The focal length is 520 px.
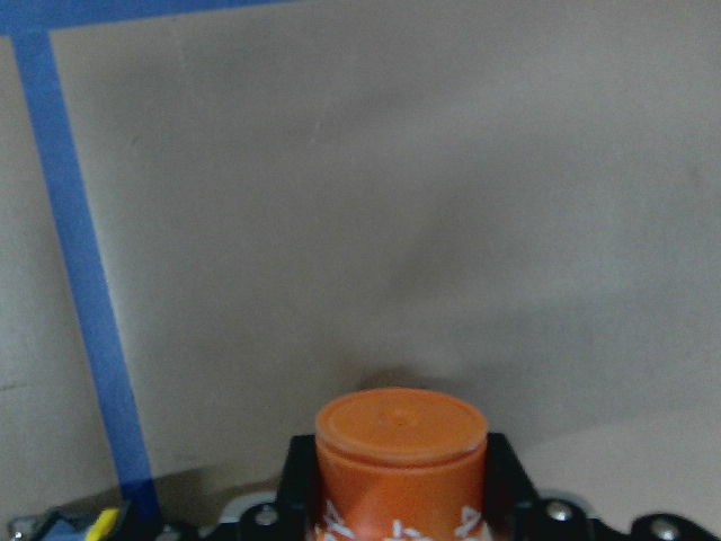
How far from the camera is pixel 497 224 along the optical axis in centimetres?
16.1

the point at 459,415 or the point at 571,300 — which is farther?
the point at 571,300

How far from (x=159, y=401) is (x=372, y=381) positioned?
0.06m

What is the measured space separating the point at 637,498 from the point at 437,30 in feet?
0.54

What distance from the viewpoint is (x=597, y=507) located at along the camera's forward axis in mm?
177

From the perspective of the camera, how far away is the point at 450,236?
160 mm

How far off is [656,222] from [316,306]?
11.1cm

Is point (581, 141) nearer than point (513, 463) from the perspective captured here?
No

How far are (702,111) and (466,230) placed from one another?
0.275 ft

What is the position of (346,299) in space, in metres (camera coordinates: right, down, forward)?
(-0.005, 0.008, 0.159)

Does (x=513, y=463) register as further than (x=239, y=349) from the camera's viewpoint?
No

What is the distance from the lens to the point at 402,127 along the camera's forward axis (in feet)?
0.50

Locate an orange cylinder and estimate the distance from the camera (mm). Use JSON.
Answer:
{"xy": [400, 433], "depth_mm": 134}

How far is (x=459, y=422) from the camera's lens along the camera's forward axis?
14.2 centimetres

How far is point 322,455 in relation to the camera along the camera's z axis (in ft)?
0.43

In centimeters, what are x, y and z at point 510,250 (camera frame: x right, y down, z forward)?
(4.6, -0.7, 16.2)

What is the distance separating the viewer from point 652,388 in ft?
0.57

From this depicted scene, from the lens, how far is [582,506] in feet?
0.37
